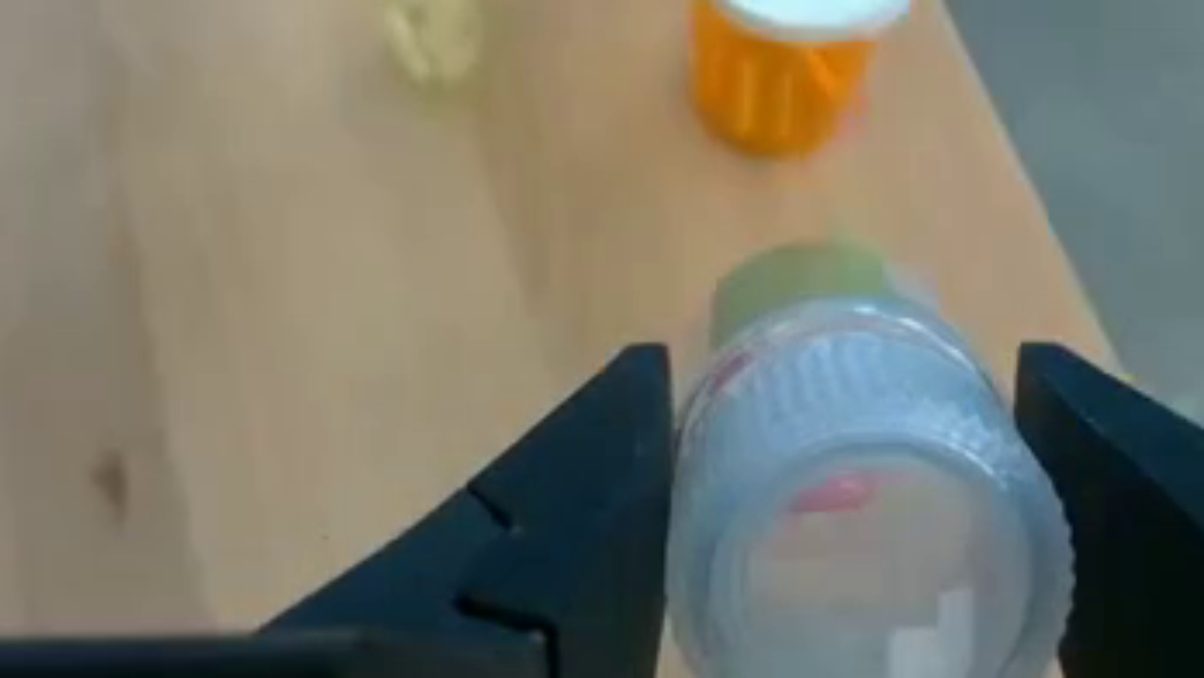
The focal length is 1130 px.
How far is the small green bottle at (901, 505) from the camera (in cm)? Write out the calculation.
Actual size ≈ 2.9 cm
Endpoints: (672, 505), (1060, 505)
Apparent size = 1060 - 672 = 388 px
Depth = focal length * actual size / apparent size = 1130 * 2.9 / 388 = 8.4 cm
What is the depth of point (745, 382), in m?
0.09
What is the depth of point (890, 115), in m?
0.27
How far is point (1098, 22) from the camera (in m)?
1.40
